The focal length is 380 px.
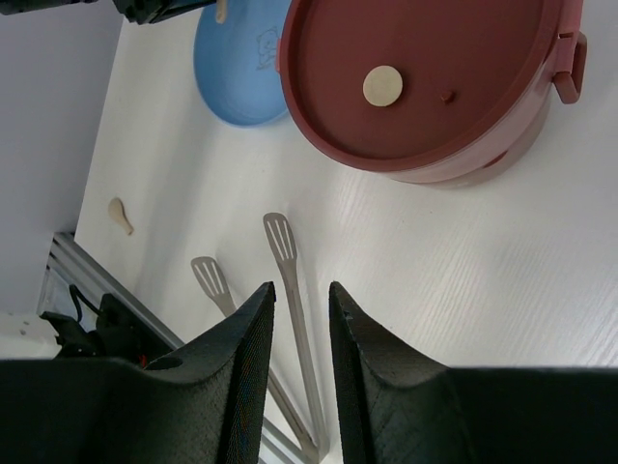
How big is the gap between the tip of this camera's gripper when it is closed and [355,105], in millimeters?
118

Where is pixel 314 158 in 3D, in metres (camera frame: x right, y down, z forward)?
(0.006, -0.084, 0.414)

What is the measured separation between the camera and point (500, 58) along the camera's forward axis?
0.175 metres

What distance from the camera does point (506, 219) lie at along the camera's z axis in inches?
12.39

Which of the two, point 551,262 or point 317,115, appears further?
point 551,262

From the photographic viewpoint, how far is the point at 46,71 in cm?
60.8

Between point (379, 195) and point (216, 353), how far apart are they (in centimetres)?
31.5

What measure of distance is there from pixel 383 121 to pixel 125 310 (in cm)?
53.8

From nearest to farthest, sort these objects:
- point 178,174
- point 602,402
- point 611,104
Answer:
point 602,402
point 611,104
point 178,174

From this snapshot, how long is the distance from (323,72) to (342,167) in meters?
0.175

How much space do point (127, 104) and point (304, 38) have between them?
0.469 metres

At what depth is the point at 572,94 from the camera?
21.5 centimetres

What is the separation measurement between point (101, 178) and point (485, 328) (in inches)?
24.41

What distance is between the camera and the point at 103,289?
2.089 feet

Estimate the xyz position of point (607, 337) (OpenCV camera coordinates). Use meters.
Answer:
(0.224, 0.077, 0.280)

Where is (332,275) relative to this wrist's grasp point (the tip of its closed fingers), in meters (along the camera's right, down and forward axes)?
(0.029, 0.022, 0.255)

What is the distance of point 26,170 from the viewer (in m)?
0.648

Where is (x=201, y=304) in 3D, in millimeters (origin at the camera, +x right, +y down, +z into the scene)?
(-146, 93, 514)

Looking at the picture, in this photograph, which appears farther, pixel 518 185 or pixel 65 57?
pixel 65 57

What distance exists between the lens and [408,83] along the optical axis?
0.199 meters

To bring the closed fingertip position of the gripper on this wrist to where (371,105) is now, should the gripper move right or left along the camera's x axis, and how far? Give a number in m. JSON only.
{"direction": "right", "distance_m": 0.038}

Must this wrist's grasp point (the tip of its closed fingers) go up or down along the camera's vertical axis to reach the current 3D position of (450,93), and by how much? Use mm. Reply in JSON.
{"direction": "up", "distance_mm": 90}

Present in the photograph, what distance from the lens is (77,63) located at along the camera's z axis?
63.6 centimetres

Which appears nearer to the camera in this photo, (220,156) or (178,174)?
(220,156)

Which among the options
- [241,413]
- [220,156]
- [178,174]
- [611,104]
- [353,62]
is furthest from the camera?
[178,174]

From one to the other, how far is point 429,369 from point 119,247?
639mm

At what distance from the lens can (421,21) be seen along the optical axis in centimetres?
19.5
